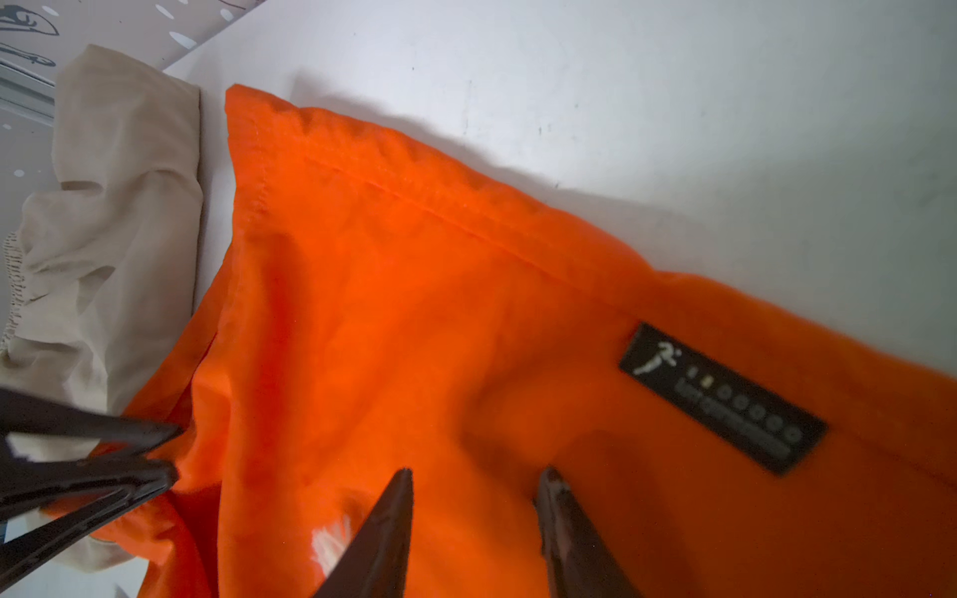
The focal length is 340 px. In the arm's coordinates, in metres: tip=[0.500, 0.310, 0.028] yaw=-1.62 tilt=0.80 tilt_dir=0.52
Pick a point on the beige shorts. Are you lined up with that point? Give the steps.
Beige shorts: pixel (113, 207)
Spot straight below the gripper: (490, 474)
Offset right in the picture ≈ -0.248 m
Offset up in the picture ≈ 0.124 m
Picture right, in the arm's axes = (cos(yaw), sin(yaw)) = (cos(-1.62), sin(-1.62)) = (-0.049, -0.999)
Picture up, in the arm's axes = (-sin(yaw), cos(yaw)) = (0.999, -0.049)
Move = offset right × picture right + offset up × picture up = -0.248 × (-0.049, -0.999) + 0.124 × (0.999, -0.049) = (0.136, 0.242) m
Target = tip + move = (0.500, 0.310) + (0.136, 0.242) = (0.636, 0.552) m
Length of the move = √(0.136² + 0.242²) = 0.278 m
Lined up (within 0.02 m)? 0.278 ≥ 0.02, so no
